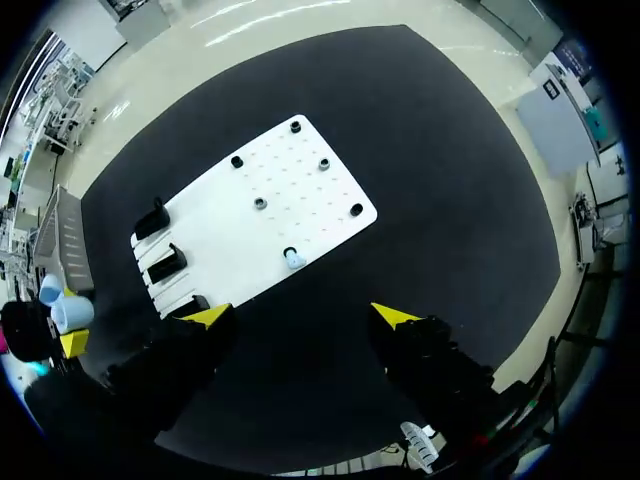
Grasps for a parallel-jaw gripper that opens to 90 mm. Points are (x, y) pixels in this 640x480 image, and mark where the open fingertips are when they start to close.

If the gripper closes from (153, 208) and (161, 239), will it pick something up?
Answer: Yes

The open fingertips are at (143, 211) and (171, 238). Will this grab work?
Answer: Yes

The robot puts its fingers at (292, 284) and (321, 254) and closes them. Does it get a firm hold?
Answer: No

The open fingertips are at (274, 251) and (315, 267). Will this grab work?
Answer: No

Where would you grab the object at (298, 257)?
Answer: [[280, 269], [306, 245]]

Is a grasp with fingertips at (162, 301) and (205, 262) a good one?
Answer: No

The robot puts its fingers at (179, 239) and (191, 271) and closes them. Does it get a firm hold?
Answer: Yes

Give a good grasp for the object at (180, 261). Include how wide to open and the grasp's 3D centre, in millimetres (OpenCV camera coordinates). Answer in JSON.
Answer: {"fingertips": [[167, 250], [180, 281]], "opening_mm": 42, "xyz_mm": [-160, 38, 214]}

